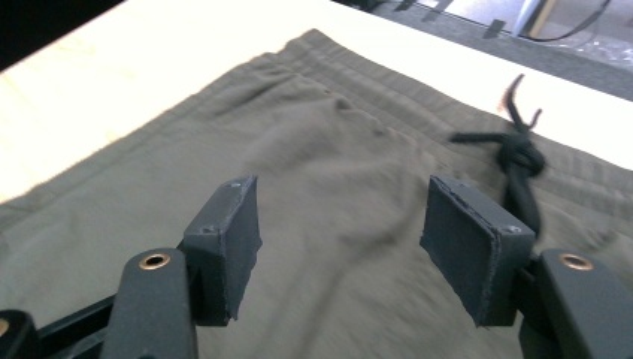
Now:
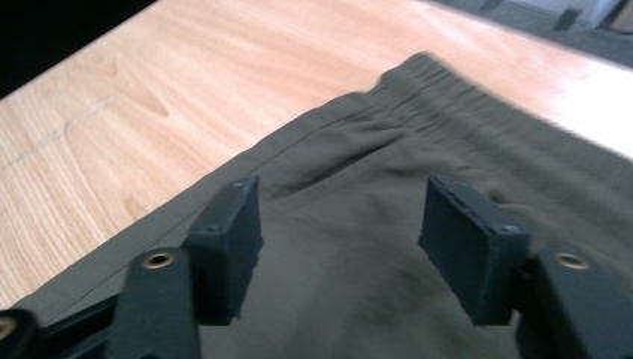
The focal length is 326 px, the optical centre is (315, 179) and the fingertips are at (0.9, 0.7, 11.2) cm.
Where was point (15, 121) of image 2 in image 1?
[12, 87]
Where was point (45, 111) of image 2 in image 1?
[35, 81]
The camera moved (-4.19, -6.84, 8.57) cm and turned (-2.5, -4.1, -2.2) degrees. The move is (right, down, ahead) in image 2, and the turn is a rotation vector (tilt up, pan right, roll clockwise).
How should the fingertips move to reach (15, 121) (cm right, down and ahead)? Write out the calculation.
Match in image 1: (12, 87)
Lens distortion: small
With the camera's turn undone = (12, 87) rotated by (2.5, 4.1, 2.2) degrees = (53, 67)
Shift in y = 67 - 121 = -54 px
Pixels from centre = 67 - 179 = -112 px
Depth = (focal length * move down - pixels from centre * move ahead) / shift = (326 * (-6.84) - (-112) * 8.57) / (-54) = (-2229.84 - (-959.84)) / (-54) = -1270 / (-54) = 23.5 cm
Right of the camera ~ -21.9 cm
Down from the camera ~ -4.2 cm
Offset = (right, down, depth) - fingertips = (-21.9, -4.2, 23.5) - (0.9, 0.7, 11.2) = (-22.8, -4.9, 12.3) cm
Would closing now pinch that exact spot? no
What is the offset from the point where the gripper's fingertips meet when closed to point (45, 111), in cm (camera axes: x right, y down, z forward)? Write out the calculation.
Match in image 1: (35, 81)
Lens distortion: small
With the camera's turn undone = (35, 81) rotated by (2.5, 4.1, 2.2) degrees = (74, 61)
Shift in y = 61 - 111 = -50 px
Pixels from centre = 61 - 179 = -118 px
Depth = (focal length * move down - pixels from centre * move ahead) / shift = (326 * (-6.84) - (-118) * 8.57) / (-50) = (-2229.84 - (-1011.26)) / (-50) = -1218.58 / (-50) = 24.4 cm
Right of the camera ~ -20.5 cm
Down from the camera ~ -5.1 cm
Offset = (right, down, depth) - fingertips = (-20.5, -5.1, 24.4) - (0.9, 0.7, 11.2) = (-21.4, -5.8, 13.2) cm
Would closing now pinch that exact spot? no
